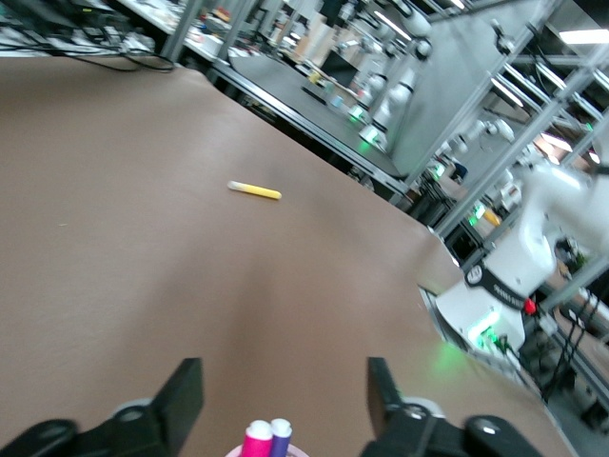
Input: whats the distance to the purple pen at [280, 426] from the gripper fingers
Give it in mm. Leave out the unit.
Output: 37
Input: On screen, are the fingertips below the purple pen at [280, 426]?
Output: no
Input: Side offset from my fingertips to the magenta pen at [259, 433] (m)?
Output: left 0.012
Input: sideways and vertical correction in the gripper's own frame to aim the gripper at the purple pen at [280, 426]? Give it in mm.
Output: left 3; down 35
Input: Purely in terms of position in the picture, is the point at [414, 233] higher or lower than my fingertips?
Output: higher
